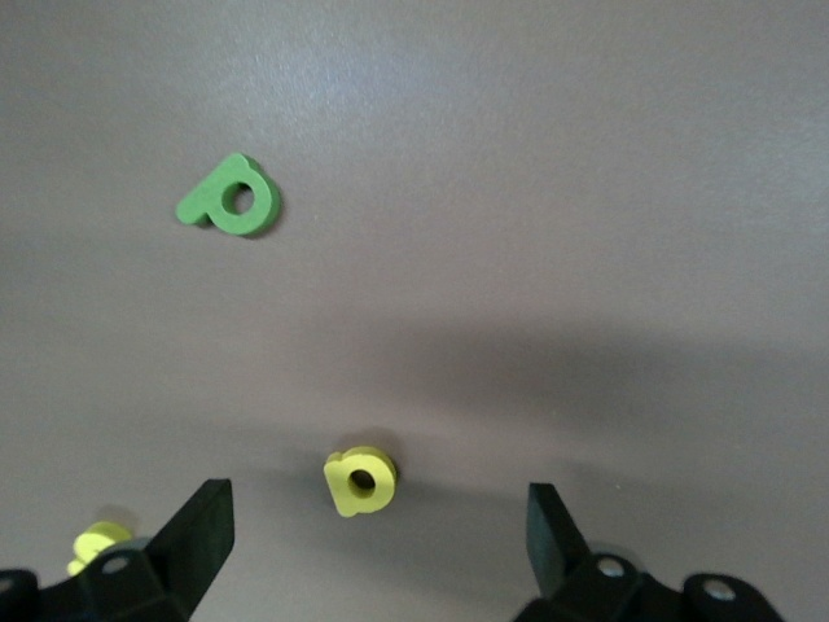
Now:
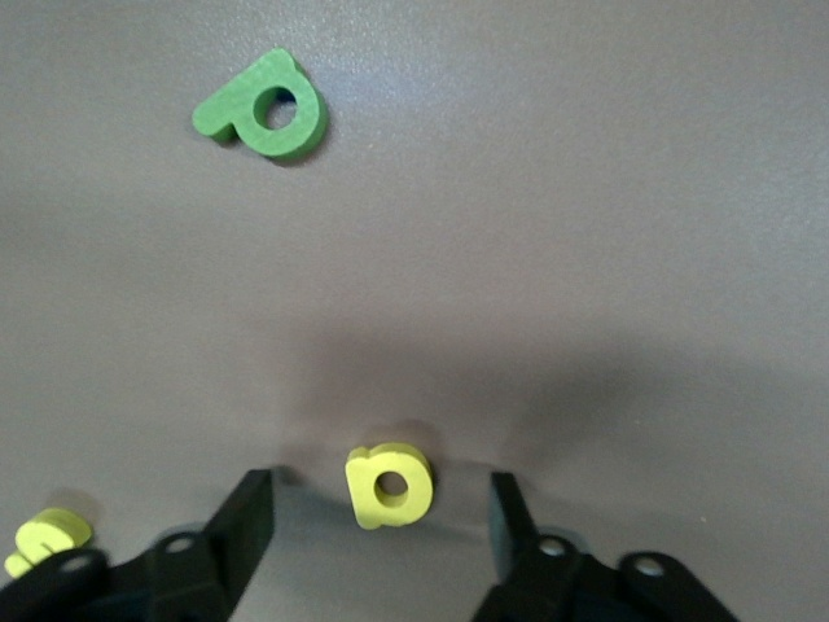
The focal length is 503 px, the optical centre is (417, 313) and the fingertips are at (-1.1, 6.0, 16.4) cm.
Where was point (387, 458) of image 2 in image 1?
[356, 459]
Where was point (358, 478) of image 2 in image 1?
[334, 477]
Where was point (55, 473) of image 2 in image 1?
[98, 495]
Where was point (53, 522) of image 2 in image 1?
[102, 532]
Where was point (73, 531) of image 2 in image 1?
[116, 538]
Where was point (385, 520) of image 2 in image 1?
[360, 508]
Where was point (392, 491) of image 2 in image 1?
[363, 485]
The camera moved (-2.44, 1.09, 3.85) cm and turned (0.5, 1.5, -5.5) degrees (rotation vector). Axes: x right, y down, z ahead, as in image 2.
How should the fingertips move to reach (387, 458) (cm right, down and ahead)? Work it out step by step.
Match in image 1: (356, 459)
Lens distortion: small
With the camera's turn undone = (356, 459) rotated by (-0.5, -1.5, 5.5) degrees = (328, 457)
Disparity in x = 328 - 387 = -59 px
Pixels from centre = 328 - 417 = -89 px
Depth = (focal length · move right - pixels from centre · move ahead) / disparity = (503 · (-2.44) - (-89) · 3.85) / (-59) = (-1227.32 - (-342.65)) / (-59) = -884.67 / (-59) = 15.0 cm
Right of the camera = (x - centre x) · depth / focal length = (387 - 417) · 15.0 / 503 = -0.9 cm
Down from the camera = (y - centre y) · depth / focal length = (458 - 313) · 15.0 / 503 = 4.3 cm
Offset = (right, down, depth) - fingertips = (-0.9, 4.3, 15.0) - (-1.1, 6.0, 16.4) = (0.2, -1.7, -1.4) cm
Between the fingers? maybe
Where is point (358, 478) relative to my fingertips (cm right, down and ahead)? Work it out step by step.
Match in image 1: (334, 477)
Lens distortion: small
With the camera's turn undone = (334, 477) rotated by (-0.5, -1.5, 5.5) degrees = (304, 473)
Disparity in x = 304 - 358 = -54 px
Pixels from centre = 304 - 417 = -113 px
Depth = (focal length · move right - pixels from centre · move ahead) / disparity = (503 · (-2.44) - (-113) · 3.85) / (-54) = (-1227.32 - (-435.05)) / (-54) = -792.27 / (-54) = 14.7 cm
Right of the camera = (x - centre x) · depth / focal length = (358 - 417) · 14.7 / 503 = -1.7 cm
Down from the camera = (y - centre y) · depth / focal length = (478 - 313) · 14.7 / 503 = 4.8 cm
Offset = (right, down, depth) - fingertips = (-1.7, 4.8, 14.7) - (-1.1, 6.0, 16.4) = (-0.6, -1.2, -1.7) cm
Between the fingers? maybe
